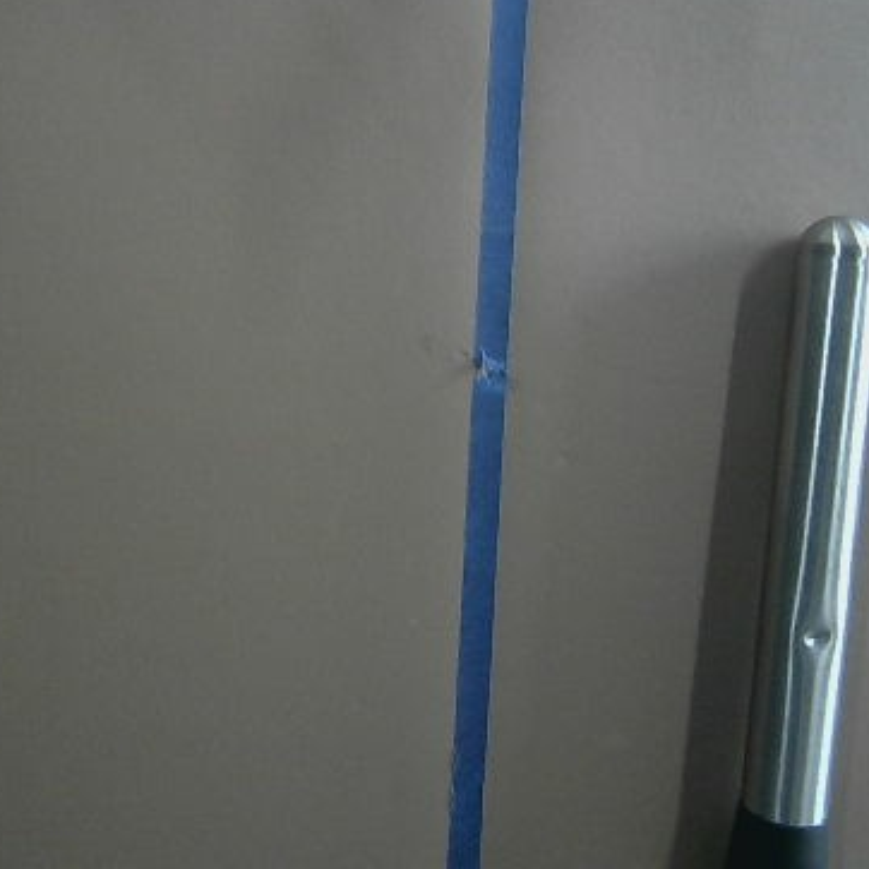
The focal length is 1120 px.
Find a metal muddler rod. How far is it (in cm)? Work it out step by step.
Location: (834, 354)
Edge pixels: (772, 541), (854, 550)
Span in pixels = sqrt((854 - 772)**2 + (550 - 541)**2) = 82 px
True span ~ 2.3 cm
Distance from the camera = focal length * true span / span in pixels = 1120 * 2.3 / 82 = 31.4 cm
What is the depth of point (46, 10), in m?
0.310
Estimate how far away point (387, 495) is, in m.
0.326
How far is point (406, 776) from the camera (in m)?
0.333
